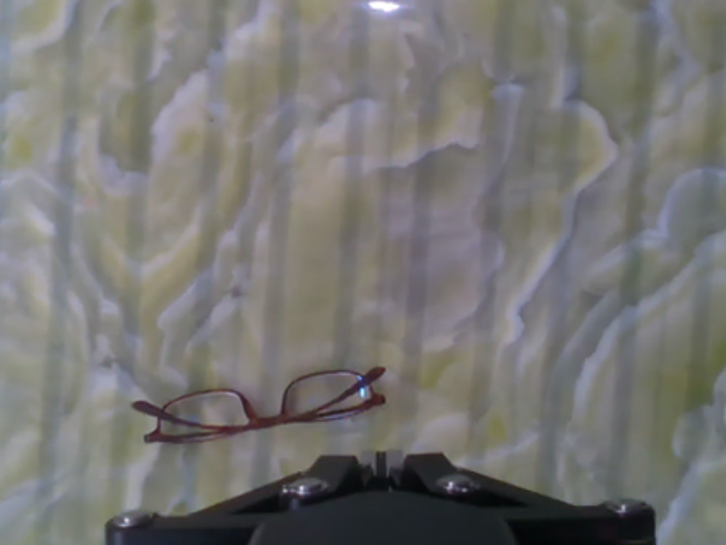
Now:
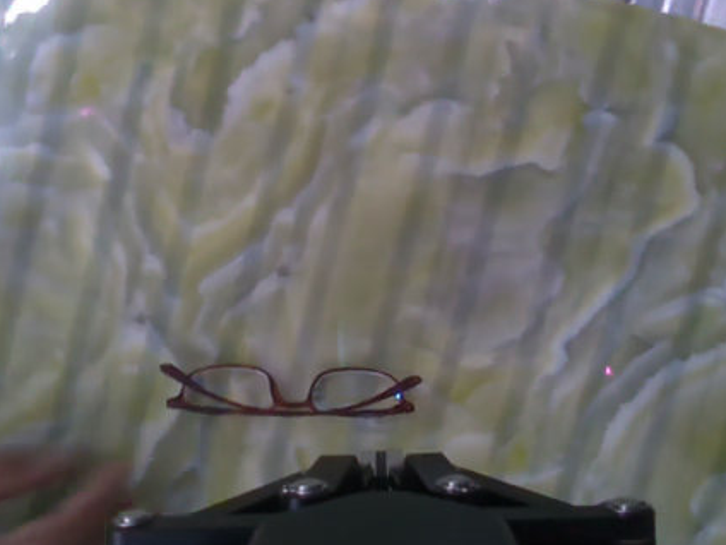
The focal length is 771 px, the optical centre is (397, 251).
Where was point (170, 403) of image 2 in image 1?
[148, 438]
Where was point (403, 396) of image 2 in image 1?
[371, 389]
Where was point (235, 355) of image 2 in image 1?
[204, 381]
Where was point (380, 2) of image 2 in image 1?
[280, 21]
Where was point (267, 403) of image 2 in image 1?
[243, 421]
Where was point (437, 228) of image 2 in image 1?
[375, 223]
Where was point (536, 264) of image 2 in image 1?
[476, 239]
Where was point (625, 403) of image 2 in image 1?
[588, 357]
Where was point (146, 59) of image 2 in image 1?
[70, 114]
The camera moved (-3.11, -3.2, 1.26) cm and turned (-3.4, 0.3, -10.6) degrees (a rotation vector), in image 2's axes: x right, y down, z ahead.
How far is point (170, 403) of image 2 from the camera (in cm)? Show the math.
Match in image 1: (148, 438)
Lens distortion: small
Without the rotation = (148, 438) rotated by (3.4, -0.3, 10.6) degrees = (121, 342)
Parallax in y = 342 - 403 = -61 px
Pixels from centre = 342 - 251 = 91 px
Depth = (focal length * move down - pixels from centre * move ahead) / parallax = (771 * (-3.2) - 91 * 1.26) / (-61) = (-2467.2 - 114.66) / (-61) = -2581.86 / (-61) = 42.3 cm
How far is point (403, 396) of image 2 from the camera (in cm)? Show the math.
Match in image 1: (371, 389)
Lens distortion: small
Without the rotation = (371, 389) rotated by (3.4, -0.3, 10.6) degrees = (347, 335)
Parallax in y = 335 - 396 = -61 px
Pixels from centre = 335 - 251 = 84 px
Depth = (focal length * move down - pixels from centre * move ahead) / parallax = (771 * (-3.2) - 84 * 1.26) / (-61) = (-2467.2 - 105.84) / (-61) = -2573.04 / (-61) = 42.2 cm
